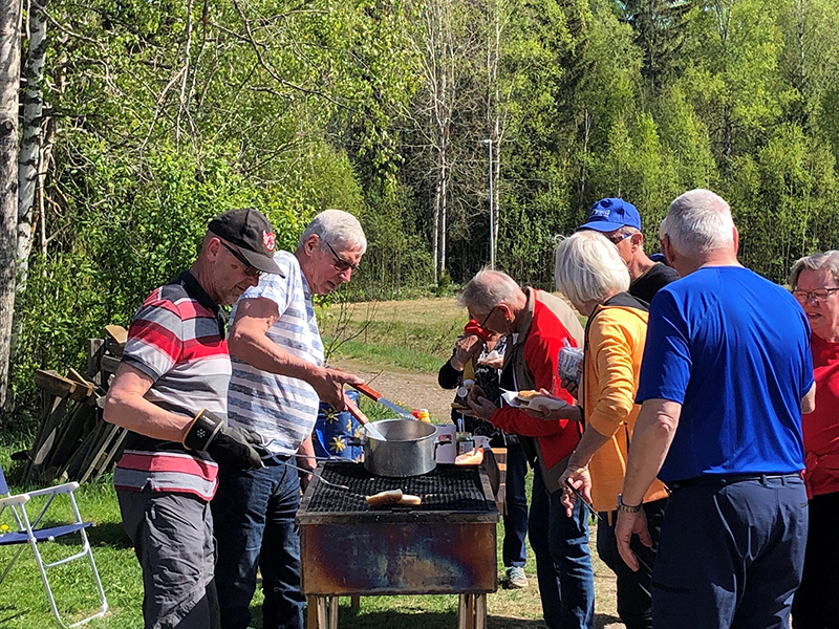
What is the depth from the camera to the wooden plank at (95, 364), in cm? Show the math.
Edge pixels: (96, 337), (96, 385)
Physical span across the line of sight ≈ 38.7 cm
Span in pixels = 385 − 337 = 48 px
Focal length ≈ 950 px
Depth = focal length × physical span ÷ span in pixels = 950 × 38.7 ÷ 48 = 765.9 cm
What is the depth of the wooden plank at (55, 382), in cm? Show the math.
Edge pixels: (34, 374), (74, 392)
Physical span across the line of sight ≈ 35.5 cm
Span in pixels = √((74 − 34)² + (392 − 374)²) = 44 px
Depth = focal length × physical span ÷ span in pixels = 950 × 35.5 ÷ 44 = 766.5 cm
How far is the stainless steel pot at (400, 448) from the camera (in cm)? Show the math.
Edge pixels: (363, 448), (435, 448)
Physical span across the line of sight ≈ 28.3 cm
Span in pixels = 435 − 363 = 72 px
Depth = focal length × physical span ÷ span in pixels = 950 × 28.3 ÷ 72 = 373.4 cm
